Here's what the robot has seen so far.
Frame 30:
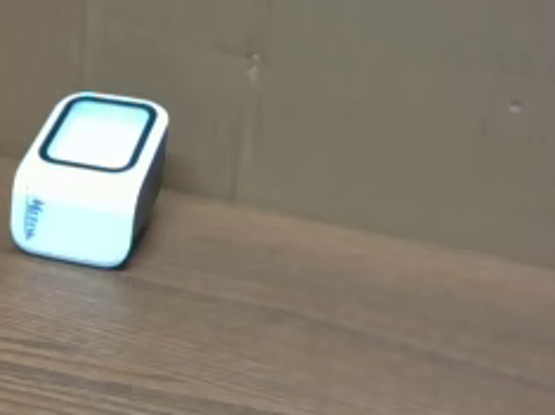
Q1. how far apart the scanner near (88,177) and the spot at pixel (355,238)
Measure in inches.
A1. Approx. 8.9 inches.

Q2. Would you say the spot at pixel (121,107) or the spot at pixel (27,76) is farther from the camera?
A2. The spot at pixel (27,76).

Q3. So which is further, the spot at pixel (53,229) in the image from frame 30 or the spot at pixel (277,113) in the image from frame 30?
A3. The spot at pixel (277,113) in the image from frame 30.

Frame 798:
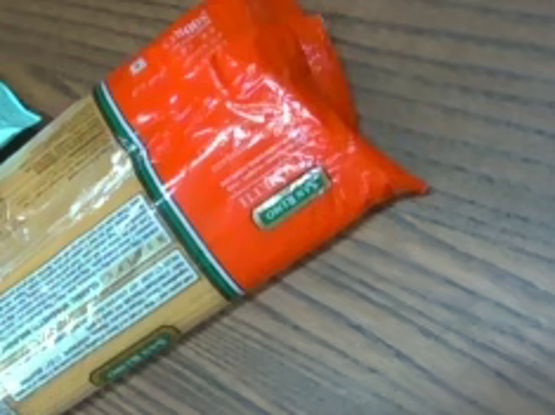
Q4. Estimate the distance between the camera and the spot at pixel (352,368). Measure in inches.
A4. Approx. 9.5 inches.

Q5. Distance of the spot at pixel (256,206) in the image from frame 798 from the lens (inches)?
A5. Approx. 9.1 inches.

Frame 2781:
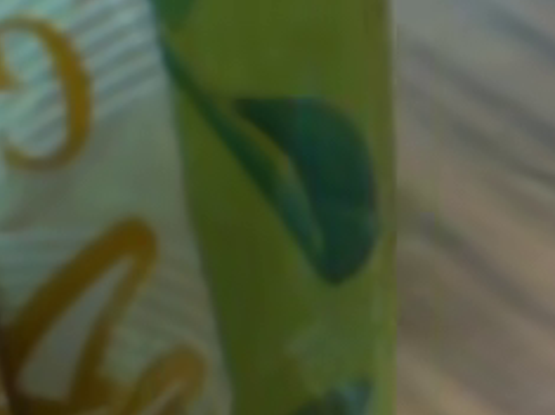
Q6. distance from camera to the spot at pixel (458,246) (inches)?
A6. Approx. 4.6 inches.

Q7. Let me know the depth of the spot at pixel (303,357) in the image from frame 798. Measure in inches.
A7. Approx. 9.7 inches.

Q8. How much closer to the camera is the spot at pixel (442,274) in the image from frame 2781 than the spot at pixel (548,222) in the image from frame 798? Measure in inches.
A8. 4.7 inches.

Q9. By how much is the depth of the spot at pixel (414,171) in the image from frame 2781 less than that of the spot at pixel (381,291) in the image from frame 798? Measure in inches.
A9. 5.2 inches.

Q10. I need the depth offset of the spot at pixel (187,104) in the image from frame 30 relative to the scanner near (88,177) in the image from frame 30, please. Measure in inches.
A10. Approx. 5.4 inches.

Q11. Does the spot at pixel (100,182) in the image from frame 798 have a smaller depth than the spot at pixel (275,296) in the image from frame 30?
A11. Yep.

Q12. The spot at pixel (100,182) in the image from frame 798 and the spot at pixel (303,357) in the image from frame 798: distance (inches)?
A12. Approx. 3.3 inches.

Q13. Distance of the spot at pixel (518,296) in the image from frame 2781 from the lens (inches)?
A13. Approx. 4.8 inches.

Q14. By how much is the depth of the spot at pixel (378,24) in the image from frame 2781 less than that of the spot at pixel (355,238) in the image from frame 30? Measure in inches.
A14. 20.8 inches.

